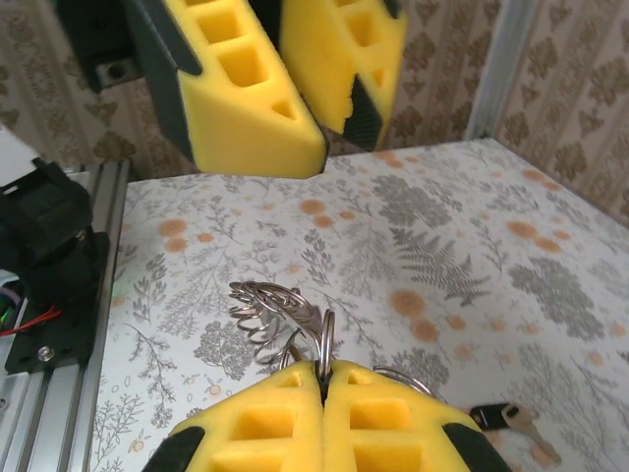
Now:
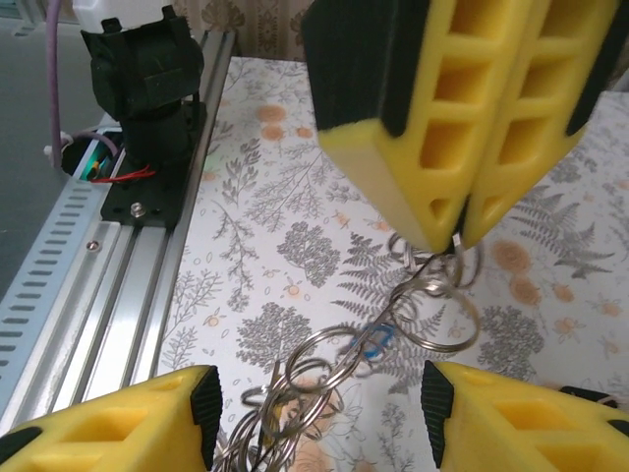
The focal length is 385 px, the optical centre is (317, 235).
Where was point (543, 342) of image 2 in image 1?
[448, 372]
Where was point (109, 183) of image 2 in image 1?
[13, 334]
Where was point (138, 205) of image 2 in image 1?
[45, 348]
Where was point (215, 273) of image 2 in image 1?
[135, 395]
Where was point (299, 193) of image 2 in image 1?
[208, 295]
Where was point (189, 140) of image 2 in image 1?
[92, 272]
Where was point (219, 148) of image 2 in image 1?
[126, 272]
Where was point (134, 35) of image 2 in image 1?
[16, 197]
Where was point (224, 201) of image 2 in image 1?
[136, 321]
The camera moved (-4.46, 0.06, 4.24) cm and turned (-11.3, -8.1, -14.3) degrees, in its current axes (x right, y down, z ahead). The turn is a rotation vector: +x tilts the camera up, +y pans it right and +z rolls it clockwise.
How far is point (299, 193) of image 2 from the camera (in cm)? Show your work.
Same point in image 1: (208, 295)
Lens distortion: small
With the camera's turn undone = (208, 295) rotated by (11.3, 8.1, 14.3) degrees = (263, 198)
Parallax in x = 263 - 299 = -36 px
Pixels from centre = 263 - 317 = -54 px
Depth = (focal length · move right - pixels from centre · move ahead) / parallax = (385 · (-4.46) - (-54) · 4.24) / (-36) = (-1717.1 - (-228.96)) / (-36) = -1488.14 / (-36) = 41.3 cm
